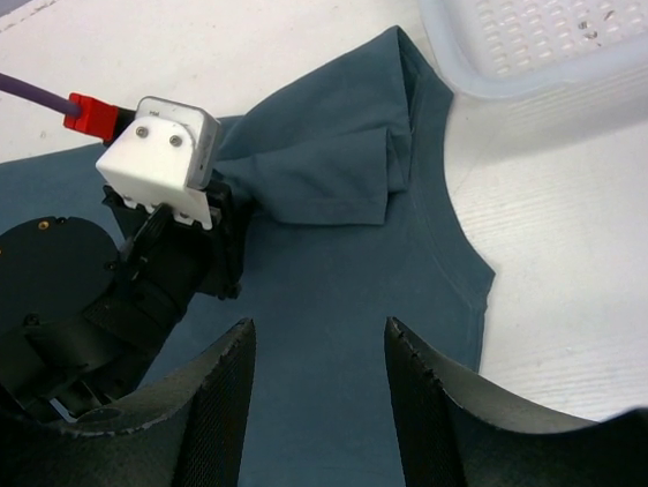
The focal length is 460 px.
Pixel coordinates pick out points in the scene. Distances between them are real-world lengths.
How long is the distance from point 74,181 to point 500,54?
1.408 feet

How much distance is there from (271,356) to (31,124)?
381mm

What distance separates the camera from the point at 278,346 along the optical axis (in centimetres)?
40.0

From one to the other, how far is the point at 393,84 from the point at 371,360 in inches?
8.74

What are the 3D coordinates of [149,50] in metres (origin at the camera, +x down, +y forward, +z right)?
(-0.197, 0.467, -0.178)

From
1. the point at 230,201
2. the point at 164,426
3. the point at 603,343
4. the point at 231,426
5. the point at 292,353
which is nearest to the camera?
the point at 164,426

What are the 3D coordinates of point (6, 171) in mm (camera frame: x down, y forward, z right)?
(-81, 508, -356)

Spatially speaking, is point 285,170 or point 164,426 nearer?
point 164,426

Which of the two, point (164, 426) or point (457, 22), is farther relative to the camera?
point (457, 22)

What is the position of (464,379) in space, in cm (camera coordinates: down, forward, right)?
(2.8, 9.3, 2.9)

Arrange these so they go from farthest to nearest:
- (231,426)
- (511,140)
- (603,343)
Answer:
(511,140) > (603,343) > (231,426)

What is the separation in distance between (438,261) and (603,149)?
0.478ft

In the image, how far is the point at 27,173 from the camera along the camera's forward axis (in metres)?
0.499

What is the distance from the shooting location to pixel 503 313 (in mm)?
348

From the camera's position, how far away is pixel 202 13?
1.481 ft

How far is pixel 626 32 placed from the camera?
335 mm

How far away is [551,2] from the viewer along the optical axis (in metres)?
0.353

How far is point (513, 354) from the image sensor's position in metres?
0.343

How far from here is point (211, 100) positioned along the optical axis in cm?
44.1

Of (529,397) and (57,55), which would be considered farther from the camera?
(57,55)

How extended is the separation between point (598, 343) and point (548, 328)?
3.6 centimetres

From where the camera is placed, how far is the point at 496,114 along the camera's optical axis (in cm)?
36.1

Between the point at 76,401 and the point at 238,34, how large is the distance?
0.354m
